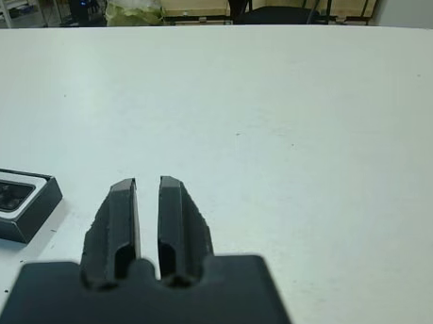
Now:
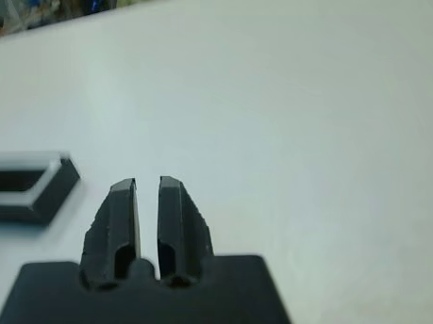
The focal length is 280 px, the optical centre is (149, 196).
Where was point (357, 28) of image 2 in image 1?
[318, 93]
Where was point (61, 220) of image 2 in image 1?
[41, 237]
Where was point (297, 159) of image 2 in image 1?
[256, 208]
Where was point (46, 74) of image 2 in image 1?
[32, 79]
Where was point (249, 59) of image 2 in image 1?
[226, 105]
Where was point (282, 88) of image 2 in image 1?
[251, 138]
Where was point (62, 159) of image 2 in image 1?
[47, 175]
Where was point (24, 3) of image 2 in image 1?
out of view
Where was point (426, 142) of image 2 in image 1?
[359, 208]
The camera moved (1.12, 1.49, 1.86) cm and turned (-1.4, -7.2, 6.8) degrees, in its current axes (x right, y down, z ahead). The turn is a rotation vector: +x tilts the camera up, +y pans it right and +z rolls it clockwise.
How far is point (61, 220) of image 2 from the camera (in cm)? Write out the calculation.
Same point in image 1: (41, 237)
Lens distortion: small
Corrected for the turn = (41, 237) rotated by (1.4, 7.2, -6.8) degrees = (85, 239)
Parallax in x = 85 − 61 = 24 px
Pixels from centre = 85 − 149 = -64 px
Depth = (focal length × move right − pixels from centre × move ahead) / parallax = (280 × 1.12 − (-64) × 1.86) / 24 = (313.6 − (-119.04)) / 24 = 432.64 / 24 = 18.0 cm
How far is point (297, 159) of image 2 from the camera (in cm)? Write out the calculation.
Same point in image 1: (256, 208)
Lens distortion: small
Corrected for the turn = (256, 208) rotated by (1.4, 7.2, -6.8) degrees = (299, 186)
Parallax in y = 186 − 159 = 27 px
Pixels from centre = 186 − 196 = -10 px
Depth = (focal length × move down − pixels from centre × move ahead) / parallax = (280 × 1.49 − (-10) × 1.86) / 27 = (417.2 − (-18.6)) / 27 = 435.8 / 27 = 16.1 cm
